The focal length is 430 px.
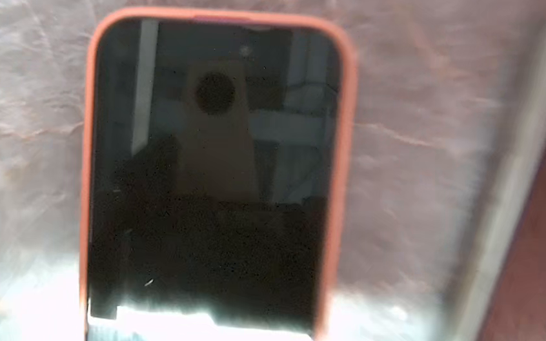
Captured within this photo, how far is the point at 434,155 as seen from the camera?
14.5 cm

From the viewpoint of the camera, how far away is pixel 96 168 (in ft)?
0.405

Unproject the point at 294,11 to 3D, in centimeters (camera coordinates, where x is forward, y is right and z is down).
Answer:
(13.3, 0.5, -4.5)

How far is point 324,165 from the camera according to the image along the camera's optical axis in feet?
0.436

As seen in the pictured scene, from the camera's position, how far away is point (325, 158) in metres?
0.133

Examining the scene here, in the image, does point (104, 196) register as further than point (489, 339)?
No

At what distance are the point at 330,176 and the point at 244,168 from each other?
1.00 inches

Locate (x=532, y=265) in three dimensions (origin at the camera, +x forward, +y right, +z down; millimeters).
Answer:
(146, 72, 25)

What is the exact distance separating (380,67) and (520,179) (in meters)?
0.051

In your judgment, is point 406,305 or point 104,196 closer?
point 104,196

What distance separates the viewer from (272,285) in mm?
136

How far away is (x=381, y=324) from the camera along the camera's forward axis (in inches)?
5.92

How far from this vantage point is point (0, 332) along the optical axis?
13.2 centimetres

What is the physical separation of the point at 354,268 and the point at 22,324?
11.0cm

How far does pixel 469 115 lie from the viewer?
0.476 ft

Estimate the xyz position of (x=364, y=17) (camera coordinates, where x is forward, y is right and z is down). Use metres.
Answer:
(0.137, 0.025, -0.042)

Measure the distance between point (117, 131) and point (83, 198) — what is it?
22 mm

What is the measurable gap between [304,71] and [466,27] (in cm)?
5.0

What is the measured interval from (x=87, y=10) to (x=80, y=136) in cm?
3.6

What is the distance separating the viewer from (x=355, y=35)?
13.7cm
